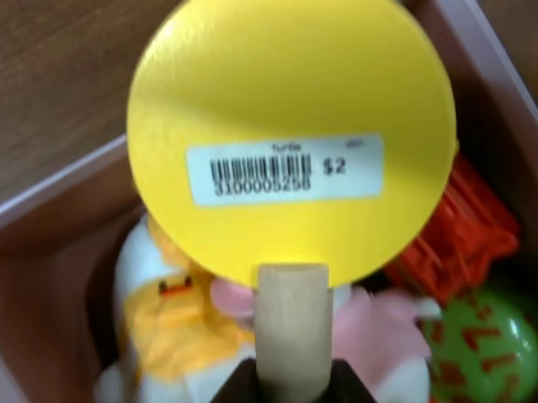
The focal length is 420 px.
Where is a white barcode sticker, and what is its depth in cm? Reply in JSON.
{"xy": [315, 168], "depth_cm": 7.7}
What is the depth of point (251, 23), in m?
0.071
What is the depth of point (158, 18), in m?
0.212
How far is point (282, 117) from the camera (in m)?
0.075
